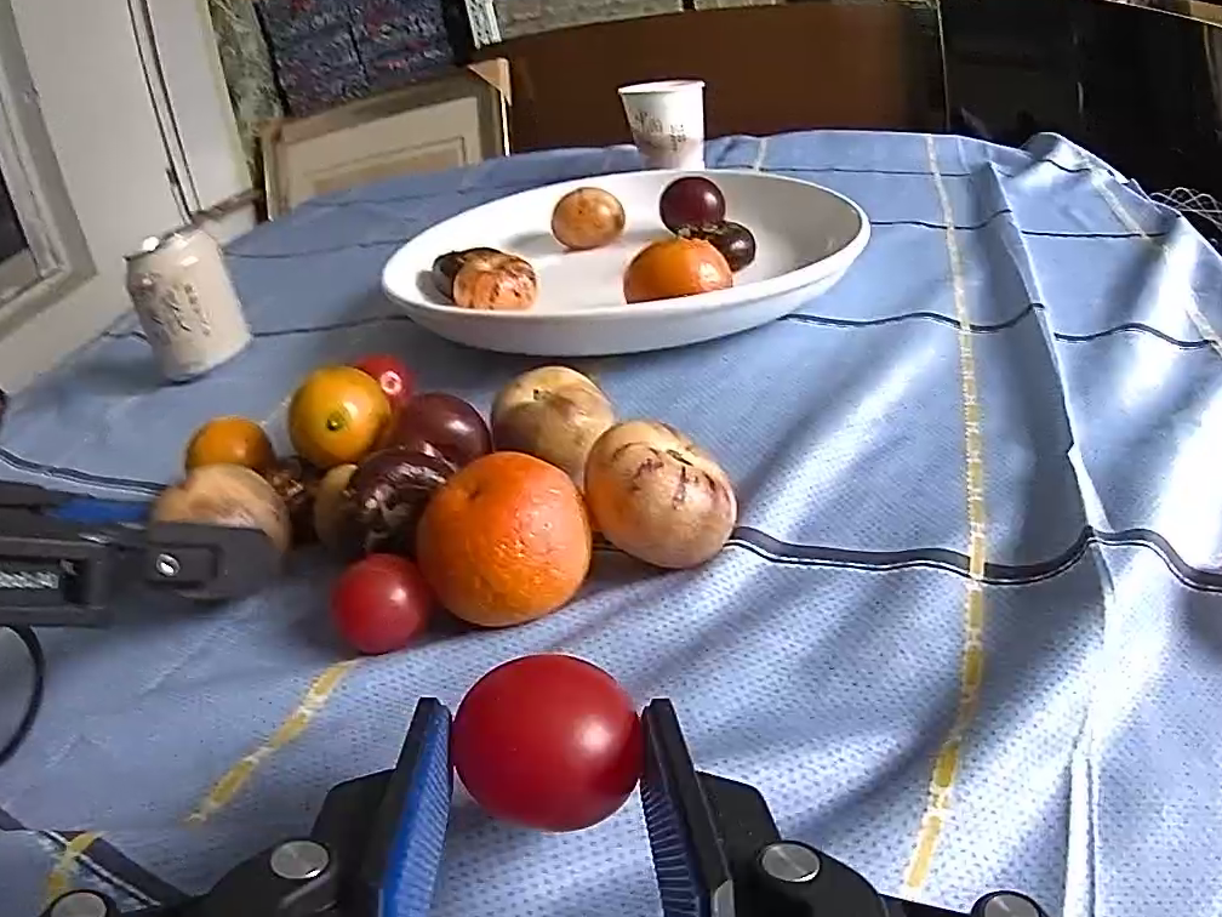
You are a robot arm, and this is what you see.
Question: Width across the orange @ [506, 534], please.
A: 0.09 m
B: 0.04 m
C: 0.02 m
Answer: B

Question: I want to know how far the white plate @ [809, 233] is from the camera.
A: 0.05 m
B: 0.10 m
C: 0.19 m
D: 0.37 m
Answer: D

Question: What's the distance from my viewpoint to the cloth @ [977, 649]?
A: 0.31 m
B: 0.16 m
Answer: B

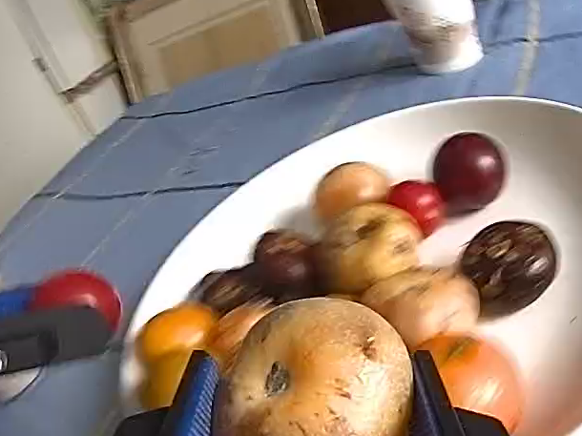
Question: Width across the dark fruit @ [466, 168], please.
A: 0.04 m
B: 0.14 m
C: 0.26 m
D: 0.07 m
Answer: A

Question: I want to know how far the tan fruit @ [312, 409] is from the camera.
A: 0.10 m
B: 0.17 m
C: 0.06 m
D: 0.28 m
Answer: A

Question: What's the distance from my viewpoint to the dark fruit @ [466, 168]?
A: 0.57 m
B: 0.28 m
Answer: B

